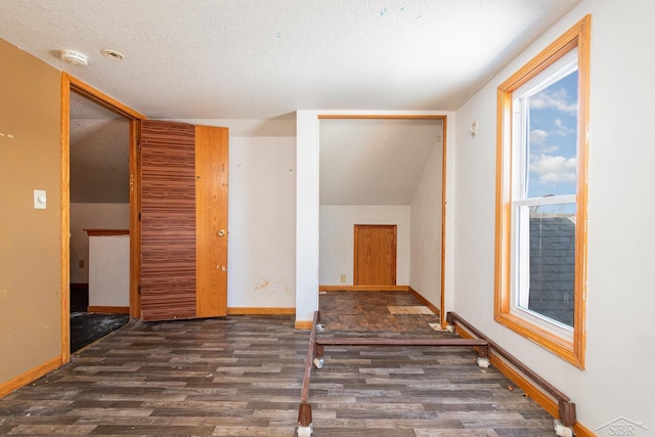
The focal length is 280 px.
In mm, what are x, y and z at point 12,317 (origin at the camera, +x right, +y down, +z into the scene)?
(-1981, 625, 1773)

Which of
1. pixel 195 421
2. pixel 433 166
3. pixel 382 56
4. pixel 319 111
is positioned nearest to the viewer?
pixel 195 421

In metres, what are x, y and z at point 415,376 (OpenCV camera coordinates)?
(0.61, 1.09, 1.95)

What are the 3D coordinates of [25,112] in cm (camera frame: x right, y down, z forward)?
(-199, -70, 186)

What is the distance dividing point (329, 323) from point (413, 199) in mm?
2182

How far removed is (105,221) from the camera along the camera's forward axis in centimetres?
418

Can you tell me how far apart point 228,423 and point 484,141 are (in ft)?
8.56

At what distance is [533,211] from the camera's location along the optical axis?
1875 mm

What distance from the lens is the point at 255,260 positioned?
11.1 ft

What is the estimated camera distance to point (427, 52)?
1815 millimetres

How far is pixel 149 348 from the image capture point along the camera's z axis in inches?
93.9

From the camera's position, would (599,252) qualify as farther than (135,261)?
No

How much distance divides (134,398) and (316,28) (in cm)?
244

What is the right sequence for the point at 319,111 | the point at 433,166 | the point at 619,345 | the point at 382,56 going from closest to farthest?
the point at 619,345, the point at 382,56, the point at 319,111, the point at 433,166

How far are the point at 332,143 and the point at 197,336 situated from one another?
2529 millimetres

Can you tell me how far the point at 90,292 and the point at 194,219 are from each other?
1.54 metres

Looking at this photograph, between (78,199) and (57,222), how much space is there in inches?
103

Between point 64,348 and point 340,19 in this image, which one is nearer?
point 340,19

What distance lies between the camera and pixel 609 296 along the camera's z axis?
4.18ft

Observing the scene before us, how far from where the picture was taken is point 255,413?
5.16 ft

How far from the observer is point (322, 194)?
13.6 ft

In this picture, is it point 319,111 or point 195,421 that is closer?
point 195,421

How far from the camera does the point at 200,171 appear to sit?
3.06 meters
